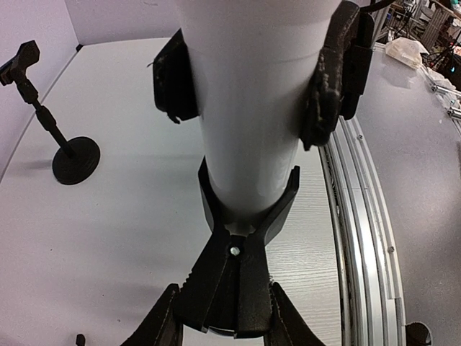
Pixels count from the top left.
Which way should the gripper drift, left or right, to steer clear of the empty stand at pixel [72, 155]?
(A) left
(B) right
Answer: B
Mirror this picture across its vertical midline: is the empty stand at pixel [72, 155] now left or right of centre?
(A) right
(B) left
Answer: A
